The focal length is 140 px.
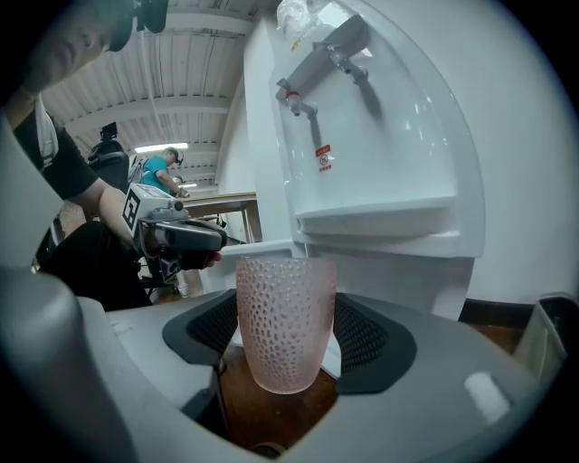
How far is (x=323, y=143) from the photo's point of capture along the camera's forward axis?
0.215m

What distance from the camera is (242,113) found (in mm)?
1574

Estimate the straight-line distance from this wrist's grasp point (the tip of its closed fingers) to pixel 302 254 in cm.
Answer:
20.9

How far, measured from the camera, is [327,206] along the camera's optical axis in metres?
0.236

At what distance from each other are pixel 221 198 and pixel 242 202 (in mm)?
244

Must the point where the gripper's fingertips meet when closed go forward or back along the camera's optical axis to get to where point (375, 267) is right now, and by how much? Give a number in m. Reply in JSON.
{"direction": "forward", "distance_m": 0.089}

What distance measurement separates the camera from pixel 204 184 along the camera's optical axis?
4.410 m

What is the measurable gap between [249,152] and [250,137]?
2.464ft

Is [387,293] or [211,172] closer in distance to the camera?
[387,293]

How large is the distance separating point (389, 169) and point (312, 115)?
18.4 centimetres

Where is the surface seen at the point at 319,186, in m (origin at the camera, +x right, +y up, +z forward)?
(0.059, 0.078, 0.244)

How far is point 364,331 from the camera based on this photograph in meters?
0.052

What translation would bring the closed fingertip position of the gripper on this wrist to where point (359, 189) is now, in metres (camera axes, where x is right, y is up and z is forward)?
(0.111, 0.110, 0.075)

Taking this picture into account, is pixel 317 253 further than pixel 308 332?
Yes

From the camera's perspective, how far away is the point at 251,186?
1700mm

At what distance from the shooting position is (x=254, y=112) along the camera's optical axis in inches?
30.79

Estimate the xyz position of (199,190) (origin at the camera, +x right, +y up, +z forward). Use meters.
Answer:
(-3.247, 1.402, 4.360)

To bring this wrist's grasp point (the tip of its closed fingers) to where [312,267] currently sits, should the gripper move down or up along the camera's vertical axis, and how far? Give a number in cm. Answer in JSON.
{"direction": "up", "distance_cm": 3.1}

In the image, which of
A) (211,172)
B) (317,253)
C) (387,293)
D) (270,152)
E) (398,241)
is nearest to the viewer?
(398,241)

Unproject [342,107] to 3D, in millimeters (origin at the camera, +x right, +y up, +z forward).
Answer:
(86, 194, 165)

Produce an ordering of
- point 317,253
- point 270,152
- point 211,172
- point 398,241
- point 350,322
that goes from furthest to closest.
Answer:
point 211,172 → point 270,152 → point 317,253 → point 398,241 → point 350,322

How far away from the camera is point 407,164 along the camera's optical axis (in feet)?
0.384

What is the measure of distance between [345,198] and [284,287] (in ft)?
0.605

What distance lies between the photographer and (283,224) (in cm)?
69.9

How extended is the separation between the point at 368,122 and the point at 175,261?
376 millimetres

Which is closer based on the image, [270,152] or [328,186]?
[328,186]

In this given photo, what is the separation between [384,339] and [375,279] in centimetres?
19.9
